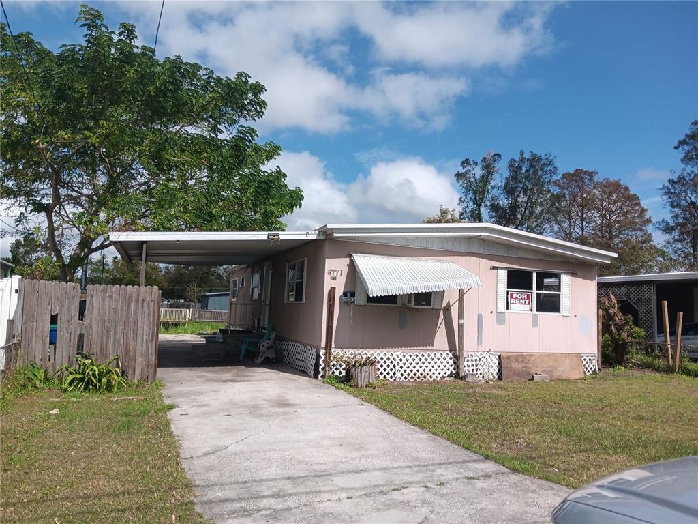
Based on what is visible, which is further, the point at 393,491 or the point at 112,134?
the point at 112,134

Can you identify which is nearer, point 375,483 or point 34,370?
point 375,483

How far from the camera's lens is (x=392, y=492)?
5.24 meters

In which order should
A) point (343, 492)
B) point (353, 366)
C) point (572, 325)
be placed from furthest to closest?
1. point (572, 325)
2. point (353, 366)
3. point (343, 492)

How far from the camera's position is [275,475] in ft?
18.6

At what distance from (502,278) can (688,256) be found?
105 ft

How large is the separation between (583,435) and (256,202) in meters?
15.8

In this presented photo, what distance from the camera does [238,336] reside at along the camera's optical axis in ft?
52.6

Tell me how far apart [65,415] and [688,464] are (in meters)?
7.51

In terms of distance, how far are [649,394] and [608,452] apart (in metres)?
5.46

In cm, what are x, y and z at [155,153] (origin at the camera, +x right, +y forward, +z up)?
(-648, 1898, 362)

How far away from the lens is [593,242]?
3931cm

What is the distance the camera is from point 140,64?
18.3 metres

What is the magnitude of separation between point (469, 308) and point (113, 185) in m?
12.7

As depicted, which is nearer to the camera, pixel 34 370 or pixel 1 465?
pixel 1 465

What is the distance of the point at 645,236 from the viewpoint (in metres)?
39.9

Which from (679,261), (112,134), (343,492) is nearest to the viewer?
(343,492)

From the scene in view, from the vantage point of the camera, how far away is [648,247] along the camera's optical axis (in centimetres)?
3828

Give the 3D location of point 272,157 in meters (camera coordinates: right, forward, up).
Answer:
(-3.04, 22.41, 4.11)

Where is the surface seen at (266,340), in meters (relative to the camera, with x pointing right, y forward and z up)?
(-2.18, 15.03, -2.09)

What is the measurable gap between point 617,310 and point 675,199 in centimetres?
2890

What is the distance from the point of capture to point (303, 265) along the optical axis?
13.8 meters

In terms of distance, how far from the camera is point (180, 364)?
559 inches
